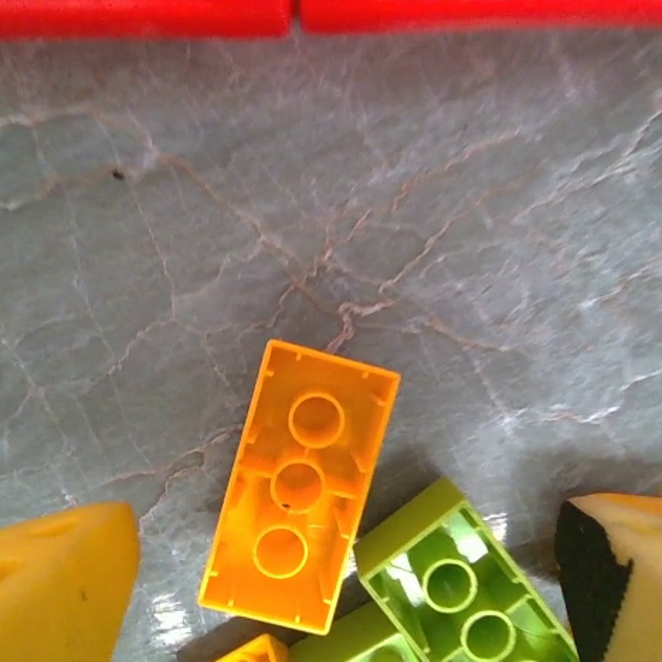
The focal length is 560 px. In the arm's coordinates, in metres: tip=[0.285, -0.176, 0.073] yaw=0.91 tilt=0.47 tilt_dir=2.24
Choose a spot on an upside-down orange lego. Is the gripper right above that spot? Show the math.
Upside-down orange lego: pixel (299, 489)
Going straight down, the gripper lands at: (322, 472)
Gap right in the image ≈ -0.005 m
Gap up in the image ≈ -0.005 m
Image right, in the arm's axes = (cos(yaw), sin(yaw)) = (cos(0.91), sin(0.91)) = (0.614, 0.790)
Image up, in the arm's axes = (-sin(yaw), cos(yaw)) = (-0.790, 0.614)
Move = gap right × image right + gap up × image up = -0.005 × (0.614, 0.790) + (-0.005) × (-0.790, 0.614) = (0.001, -0.007) m
Goal = tip + move = (0.285, -0.176) + (0.001, -0.007) = (0.286, -0.183) m
Distance to move = √(0.001² + (-0.007)²) = 0.007 m
Lined up (within 0.02 m)? 0.007 < 0.02, so yes
